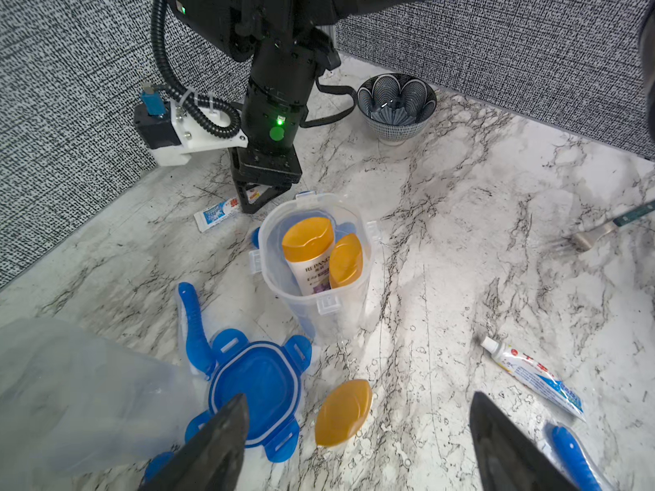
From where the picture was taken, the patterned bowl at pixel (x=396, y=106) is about 43 centimeters away.
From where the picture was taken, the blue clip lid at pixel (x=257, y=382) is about 27 centimeters away.
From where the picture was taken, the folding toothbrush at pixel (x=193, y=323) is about 29 centimeters away.
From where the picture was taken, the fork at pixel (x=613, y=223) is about 32 centimeters away.
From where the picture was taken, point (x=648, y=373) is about 24 centimeters away.
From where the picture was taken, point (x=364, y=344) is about 28 centimeters away.
